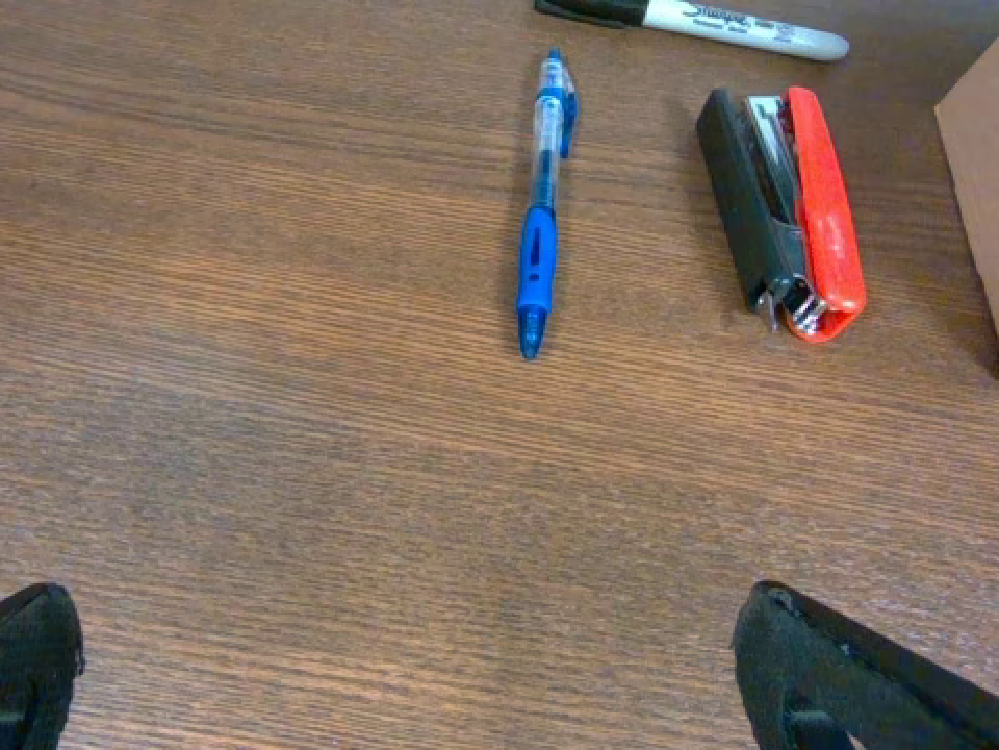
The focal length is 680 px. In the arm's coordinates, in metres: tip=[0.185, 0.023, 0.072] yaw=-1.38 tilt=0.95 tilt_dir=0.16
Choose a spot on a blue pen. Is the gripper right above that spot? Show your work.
Blue pen: pixel (554, 103)
Where the gripper would land: (397, 669)
Offset right in the image ≈ 0.056 m
Offset up in the image ≈ 0.197 m
Image right, in the arm's axes = (cos(yaw), sin(yaw)) = (cos(-1.38), sin(-1.38)) = (0.190, -0.982)
Image up, in the arm's axes = (-sin(yaw), cos(yaw)) = (0.982, 0.190)
Move = offset right × image right + offset up × image up = 0.056 × (0.190, -0.982) + 0.197 × (0.982, 0.190) = (0.204, -0.018) m
New position = tip + move = (0.185, 0.023) + (0.204, -0.018) = (0.389, 0.005) m
Length of the move = √(0.204² + (-0.018)²) = 0.205 m
Lined up (within 0.02 m)? 0.205 ≥ 0.02, so no
